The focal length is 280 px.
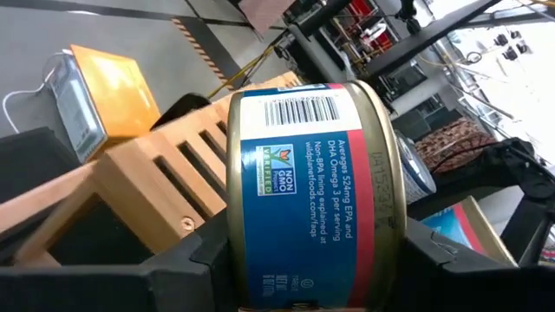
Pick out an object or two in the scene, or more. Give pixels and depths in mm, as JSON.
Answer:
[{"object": "light-wood shelf", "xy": [165, 178], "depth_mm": 163}, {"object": "tin", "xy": [309, 185], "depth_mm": 71}]

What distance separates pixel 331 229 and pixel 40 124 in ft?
4.640

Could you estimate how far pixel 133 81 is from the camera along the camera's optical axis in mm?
1304

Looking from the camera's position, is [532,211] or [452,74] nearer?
[532,211]

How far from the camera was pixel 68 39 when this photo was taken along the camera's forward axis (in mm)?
1388

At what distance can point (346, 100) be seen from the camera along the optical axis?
3.28 inches

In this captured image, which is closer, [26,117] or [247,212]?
[247,212]

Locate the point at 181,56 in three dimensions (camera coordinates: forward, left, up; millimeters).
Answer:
(2068, 727, 754)

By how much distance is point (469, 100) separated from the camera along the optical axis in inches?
173.75

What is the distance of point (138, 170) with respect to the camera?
0.153 m

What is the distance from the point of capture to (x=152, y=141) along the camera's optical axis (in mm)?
170

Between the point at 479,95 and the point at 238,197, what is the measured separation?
17.581 feet

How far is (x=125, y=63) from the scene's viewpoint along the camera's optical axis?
132.8 centimetres

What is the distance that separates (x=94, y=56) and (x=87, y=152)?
43.8cm

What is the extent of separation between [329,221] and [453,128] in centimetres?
540.4

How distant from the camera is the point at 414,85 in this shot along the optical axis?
4.507m

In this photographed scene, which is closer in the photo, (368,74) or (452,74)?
(368,74)

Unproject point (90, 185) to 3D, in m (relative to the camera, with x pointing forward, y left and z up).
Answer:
(0.156, 0.106, -0.015)
